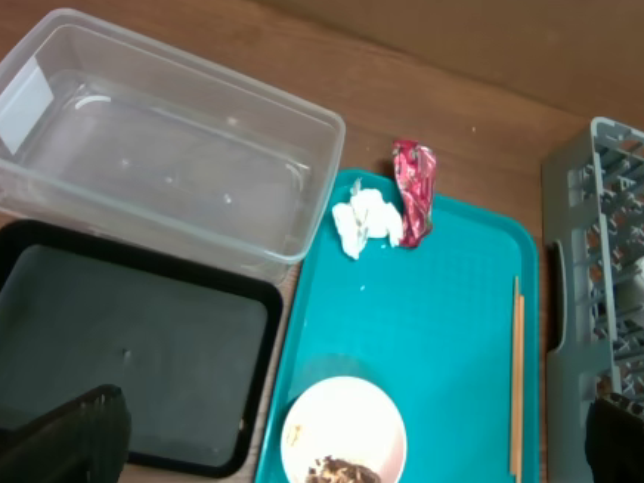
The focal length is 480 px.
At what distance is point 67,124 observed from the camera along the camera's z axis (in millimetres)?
551

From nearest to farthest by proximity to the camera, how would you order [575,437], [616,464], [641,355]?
1. [616,464]
2. [575,437]
3. [641,355]

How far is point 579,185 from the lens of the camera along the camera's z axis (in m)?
0.615

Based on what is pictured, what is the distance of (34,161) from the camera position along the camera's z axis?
0.525 metres

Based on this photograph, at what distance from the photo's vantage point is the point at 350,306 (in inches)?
21.51

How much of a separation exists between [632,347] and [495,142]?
34.1 cm

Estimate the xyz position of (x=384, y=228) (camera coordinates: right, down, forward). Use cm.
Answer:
(7.6, -1.6, 57.4)

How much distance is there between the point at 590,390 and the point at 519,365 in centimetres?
8.3

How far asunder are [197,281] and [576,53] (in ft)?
2.021

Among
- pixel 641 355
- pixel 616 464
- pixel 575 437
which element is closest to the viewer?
pixel 616 464

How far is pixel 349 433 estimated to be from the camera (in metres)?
0.478

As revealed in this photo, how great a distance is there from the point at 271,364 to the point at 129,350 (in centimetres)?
13.6

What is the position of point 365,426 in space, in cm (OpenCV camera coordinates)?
(4.5, 18.6, 48.1)

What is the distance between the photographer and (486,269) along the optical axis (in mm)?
610

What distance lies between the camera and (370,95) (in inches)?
26.82

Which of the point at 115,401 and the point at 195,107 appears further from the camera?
the point at 195,107

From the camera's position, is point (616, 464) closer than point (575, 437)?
Yes

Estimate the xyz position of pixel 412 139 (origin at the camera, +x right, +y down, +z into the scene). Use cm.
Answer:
(12.9, -14.4, 66.9)

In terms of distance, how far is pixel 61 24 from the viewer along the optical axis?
491mm

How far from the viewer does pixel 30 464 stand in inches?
2.79

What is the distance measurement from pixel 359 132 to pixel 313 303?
252 mm

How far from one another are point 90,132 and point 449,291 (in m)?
0.454

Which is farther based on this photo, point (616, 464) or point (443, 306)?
point (443, 306)
